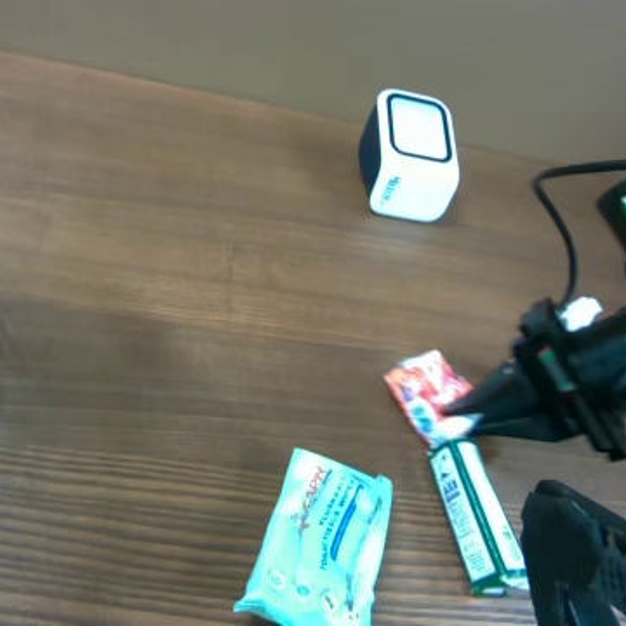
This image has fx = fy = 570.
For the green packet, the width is 0.034 m.
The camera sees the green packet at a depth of 0.356 m.
